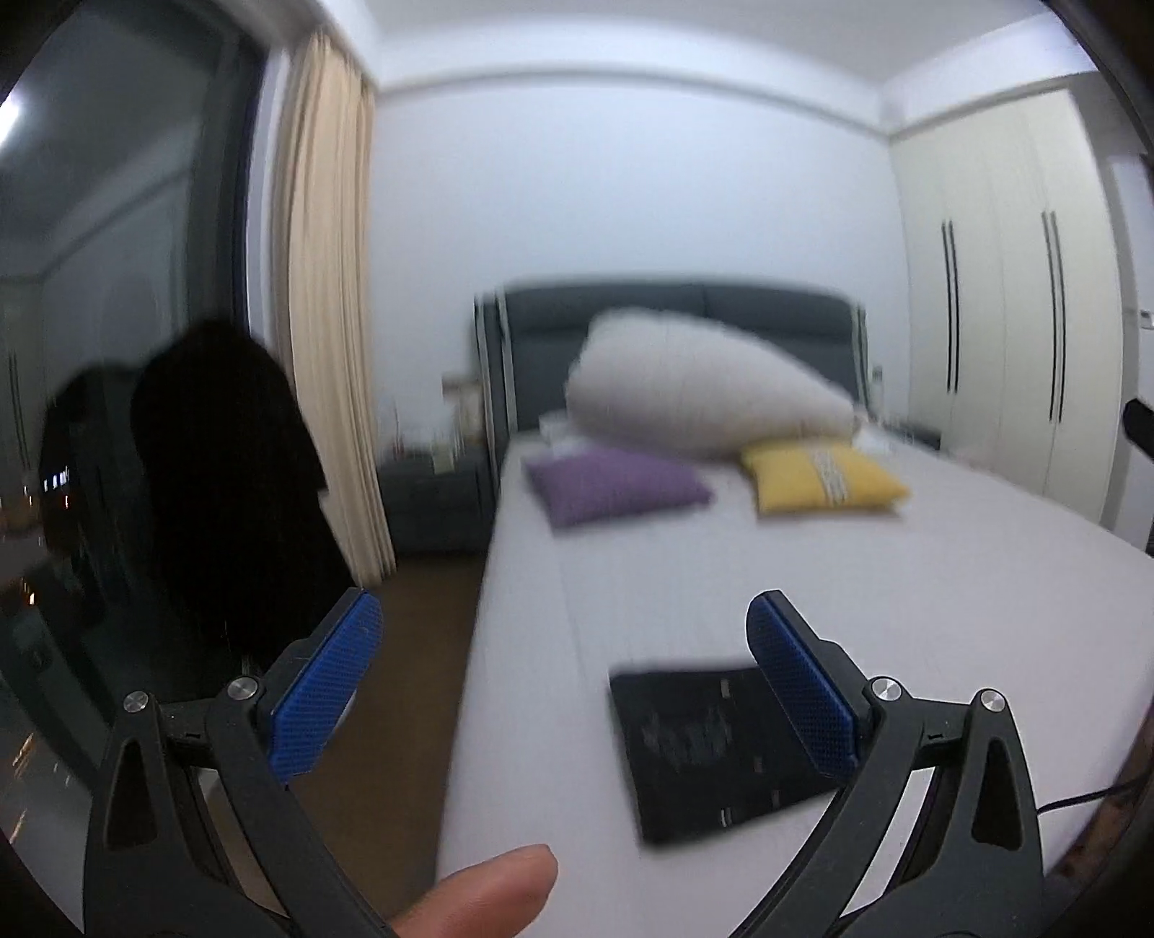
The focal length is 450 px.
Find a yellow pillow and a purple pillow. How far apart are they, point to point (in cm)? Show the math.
Yellow pillow: pixel (799, 473), depth ~ 108.5 cm
Purple pillow: pixel (595, 483), depth ~ 113.6 cm
Gap across the image ~ 55.5 cm
Depth gap = 113.6 - 108.5 = 5.1 cm
Total distance = sqrt(gap across the image**2 + depth gap**2) = sqrt(55.5**2 + 5.1**2) = 55.7 cm
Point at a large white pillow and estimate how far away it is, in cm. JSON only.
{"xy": [675, 382], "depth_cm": 149.4}
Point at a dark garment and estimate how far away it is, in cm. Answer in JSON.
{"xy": [246, 545], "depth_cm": 82.3}
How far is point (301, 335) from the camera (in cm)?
142.8
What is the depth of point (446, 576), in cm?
206.4
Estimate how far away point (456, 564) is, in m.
2.177
